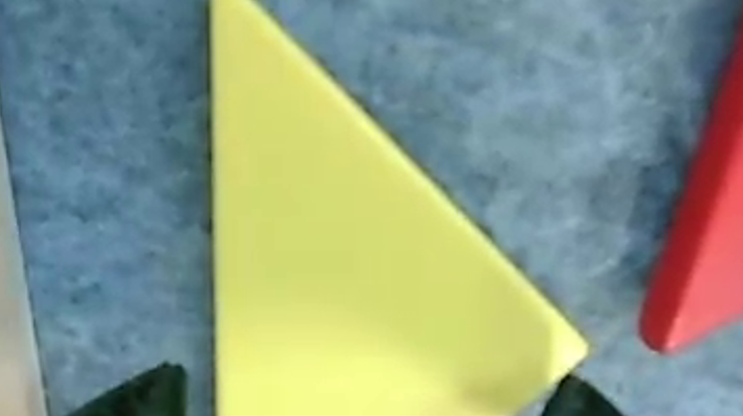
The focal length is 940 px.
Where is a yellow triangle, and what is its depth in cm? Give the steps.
Pixel: (379, 337)
Opposite edges: (217, 308), (549, 303)
Span in the image = sqrt((549 - 217)^2 + (308 - 303)^2) = 332 px
Physical span ≈ 4.4 cm
Depth = focal length * physical span / span in the image = 940 * 4.4 / 332 = 12.5 cm
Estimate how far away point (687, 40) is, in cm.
12.3
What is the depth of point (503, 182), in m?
0.129
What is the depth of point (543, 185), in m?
0.129
